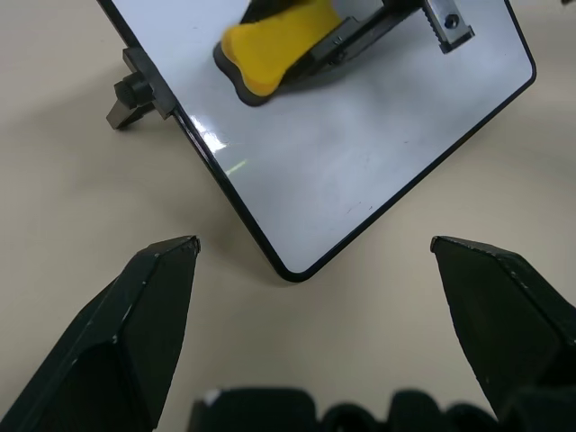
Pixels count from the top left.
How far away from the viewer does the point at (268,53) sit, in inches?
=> Approximately 6.1 inches
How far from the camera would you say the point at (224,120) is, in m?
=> Approximately 0.156 metres
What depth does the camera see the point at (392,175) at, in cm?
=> Approximately 19.2 centimetres
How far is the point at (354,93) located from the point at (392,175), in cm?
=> Approximately 4.8 centimetres
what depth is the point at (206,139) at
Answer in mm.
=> Approximately 152 millimetres
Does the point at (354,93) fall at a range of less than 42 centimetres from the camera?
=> Yes
